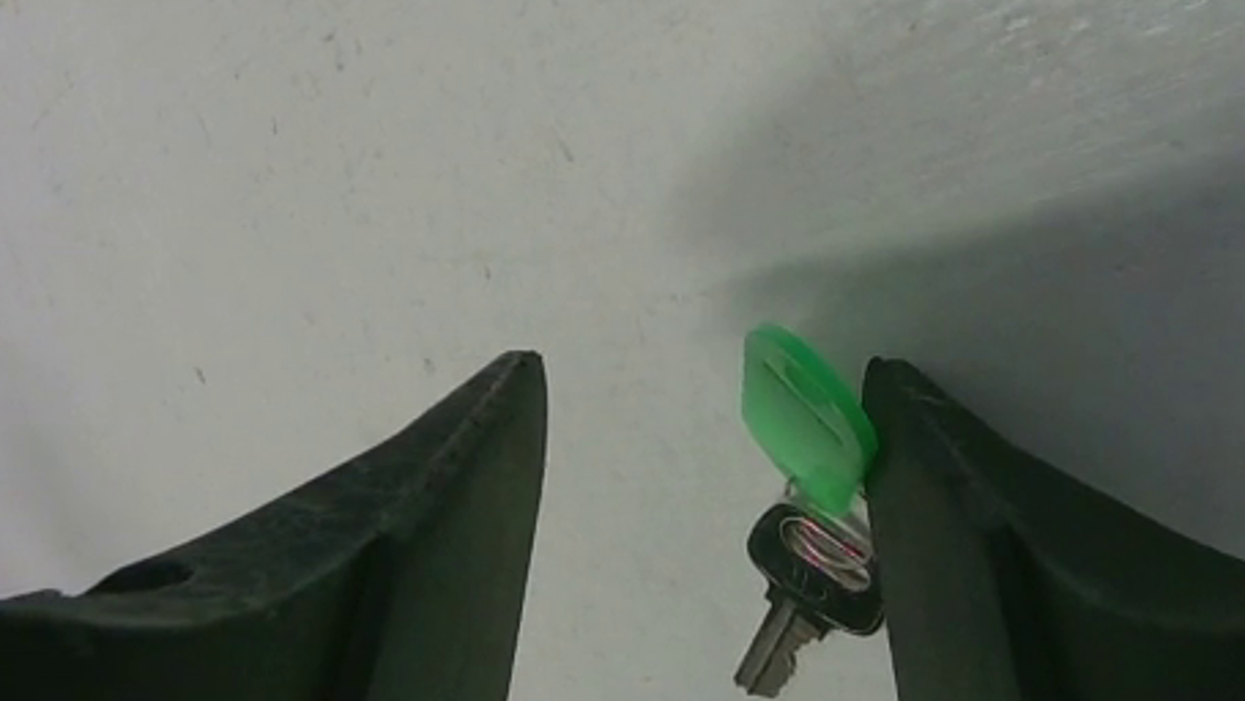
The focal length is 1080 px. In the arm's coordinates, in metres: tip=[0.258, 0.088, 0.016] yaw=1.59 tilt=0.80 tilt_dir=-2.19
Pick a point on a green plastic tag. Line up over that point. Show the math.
Green plastic tag: at (805, 420)
Going straight down, the gripper lands at: (783, 331)
Offset right in the image ≈ 0.019 m
Offset up in the image ≈ 0.003 m
Image right, in the arm's axes = (cos(yaw), sin(yaw)) = (cos(1.59), sin(1.59)) = (-0.019, 1.000)
Image up, in the arm's axes = (-sin(yaw), cos(yaw)) = (-1.000, -0.019)
Move = offset right · image right + offset up · image up = 0.019 · (-0.019, 1.000) + 0.003 · (-1.000, -0.019) = (-0.003, 0.019) m
Target = tip + move = (0.258, 0.088) + (-0.003, 0.019) = (0.255, 0.107) m
Distance to move = √((-0.003)² + 0.019²) = 0.019 m
Lined up before the move (within 0.02 m)? 0.019 < 0.02, so yes
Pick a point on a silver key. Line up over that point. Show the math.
Silver key: at (770, 661)
Going straight down, the gripper lands at: (783, 331)
Offset right in the image ≈ 0.000 m
Offset up in the image ≈ -0.066 m
Image right, in the arm's axes = (cos(yaw), sin(yaw)) = (cos(1.59), sin(1.59)) = (-0.019, 1.000)
Image up, in the arm's axes = (-sin(yaw), cos(yaw)) = (-1.000, -0.019)
Move = offset right · image right + offset up · image up = 0.000 · (-0.019, 1.000) + (-0.066) · (-1.000, -0.019) = (0.066, 0.001) m
Target = tip + move = (0.258, 0.088) + (0.066, 0.001) = (0.324, 0.089) m
Distance to move = √(0.066² + 0.001²) = 0.066 m
Lined up before the move (within 0.02 m)? 0.066 ≥ 0.02, so no
